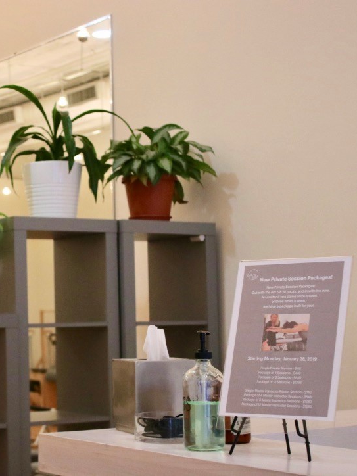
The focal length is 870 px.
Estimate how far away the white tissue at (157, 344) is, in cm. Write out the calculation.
Opposite edges: (150, 324), (157, 360)
Actual size ≈ 8.0 cm
Apparent size = √((157 − 150)² + (360 − 324)²) = 37 px
Distance from the camera = focal length × actual size ÷ apparent size = 870 × 8.0 ÷ 37 = 188.1 cm
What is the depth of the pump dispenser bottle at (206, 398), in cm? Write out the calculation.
Opposite edges: (201, 330), (204, 450)
Actual size ≈ 22.6 cm
Apparent size = √((204 − 201)² + (450 − 330)²) = 120 px
Distance from the camera = focal length × actual size ÷ apparent size = 870 × 22.6 ÷ 120 = 163.8 cm
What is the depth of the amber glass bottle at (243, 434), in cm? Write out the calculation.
Opposite edges: (239, 417), (239, 444)
Actual size ≈ 5.3 cm
Apparent size = 444 − 417 = 27 px
Distance from the camera = focal length × actual size ÷ apparent size = 870 × 5.3 ÷ 27 = 170.8 cm
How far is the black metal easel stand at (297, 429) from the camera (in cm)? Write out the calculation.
Opposite edges: (229, 432), (308, 438)
Actual size ≈ 14.5 cm
Apparent size = √((308 − 229)² + (438 − 432)²) = 79 px
Distance from the camera = focal length × actual size ÷ apparent size = 870 × 14.5 ÷ 79 = 159.7 cm
